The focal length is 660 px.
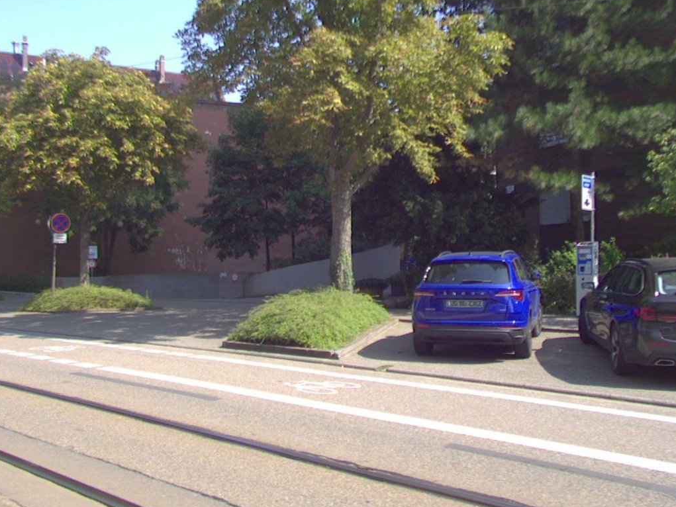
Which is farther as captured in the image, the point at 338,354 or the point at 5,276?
the point at 5,276

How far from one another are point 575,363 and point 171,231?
127 feet

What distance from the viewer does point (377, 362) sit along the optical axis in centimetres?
983

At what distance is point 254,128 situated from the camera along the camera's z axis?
34.8 meters

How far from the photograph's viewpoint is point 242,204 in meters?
33.5

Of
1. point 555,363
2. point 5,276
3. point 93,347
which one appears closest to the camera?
point 555,363

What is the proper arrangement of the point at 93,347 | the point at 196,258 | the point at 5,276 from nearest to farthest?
the point at 93,347 < the point at 5,276 < the point at 196,258

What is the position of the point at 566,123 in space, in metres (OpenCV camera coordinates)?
(5.43, -3.00, 15.84)

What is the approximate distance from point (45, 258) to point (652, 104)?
122 ft

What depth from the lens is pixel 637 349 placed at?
308 inches

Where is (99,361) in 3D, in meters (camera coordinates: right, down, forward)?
(-3.74, 1.65, 10.30)

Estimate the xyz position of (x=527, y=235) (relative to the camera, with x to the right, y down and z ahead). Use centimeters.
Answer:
(527, -49, 1854)

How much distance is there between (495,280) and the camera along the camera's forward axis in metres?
9.64

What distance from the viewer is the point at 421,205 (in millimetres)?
17606

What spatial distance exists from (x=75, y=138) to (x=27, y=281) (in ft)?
55.1

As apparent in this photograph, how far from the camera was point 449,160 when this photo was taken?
17681 mm

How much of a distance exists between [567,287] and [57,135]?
600 inches

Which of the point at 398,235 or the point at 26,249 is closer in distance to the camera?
the point at 398,235

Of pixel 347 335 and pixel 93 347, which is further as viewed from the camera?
pixel 93 347

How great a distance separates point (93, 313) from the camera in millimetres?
20752

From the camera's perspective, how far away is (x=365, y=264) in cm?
3329

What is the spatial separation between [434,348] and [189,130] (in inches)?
555

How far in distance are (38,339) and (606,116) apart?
14.2m
